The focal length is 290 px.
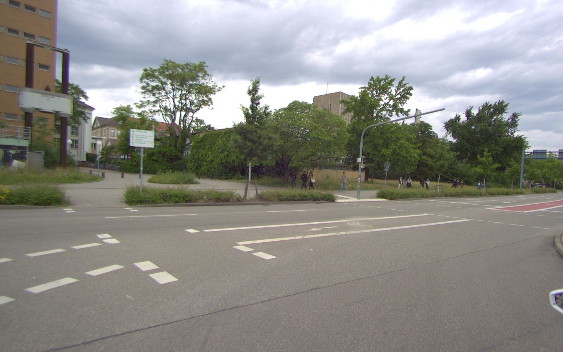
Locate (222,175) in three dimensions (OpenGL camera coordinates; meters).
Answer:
(-7.16, 0.25, -33.72)

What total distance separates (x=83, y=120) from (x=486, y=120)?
327 feet

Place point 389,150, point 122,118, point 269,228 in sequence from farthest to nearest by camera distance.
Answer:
point 122,118
point 389,150
point 269,228

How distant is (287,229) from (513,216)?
1229cm

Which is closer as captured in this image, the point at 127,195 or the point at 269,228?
the point at 269,228

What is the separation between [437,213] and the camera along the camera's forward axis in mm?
14508

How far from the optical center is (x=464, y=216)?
13115 mm

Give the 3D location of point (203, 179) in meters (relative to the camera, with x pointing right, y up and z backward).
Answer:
(-8.61, -0.17, -30.87)

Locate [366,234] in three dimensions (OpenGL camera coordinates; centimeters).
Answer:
(230, -152, -805)

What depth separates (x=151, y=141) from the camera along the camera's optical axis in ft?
44.8

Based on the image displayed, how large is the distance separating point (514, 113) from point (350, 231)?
2885 inches

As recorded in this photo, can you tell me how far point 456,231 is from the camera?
9.33m

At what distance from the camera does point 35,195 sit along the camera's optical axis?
11.4 m

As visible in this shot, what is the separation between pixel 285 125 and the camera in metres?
26.0

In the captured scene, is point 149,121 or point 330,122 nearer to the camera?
point 330,122

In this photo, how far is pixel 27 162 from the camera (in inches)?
787

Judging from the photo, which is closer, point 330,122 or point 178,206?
point 178,206

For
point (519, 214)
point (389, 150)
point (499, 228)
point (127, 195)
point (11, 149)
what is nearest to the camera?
point (499, 228)

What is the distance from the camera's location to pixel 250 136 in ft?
52.0

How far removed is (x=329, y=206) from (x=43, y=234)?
12515 millimetres

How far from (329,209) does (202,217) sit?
260 inches

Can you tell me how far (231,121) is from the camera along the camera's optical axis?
1627cm

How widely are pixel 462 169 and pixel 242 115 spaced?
186 ft
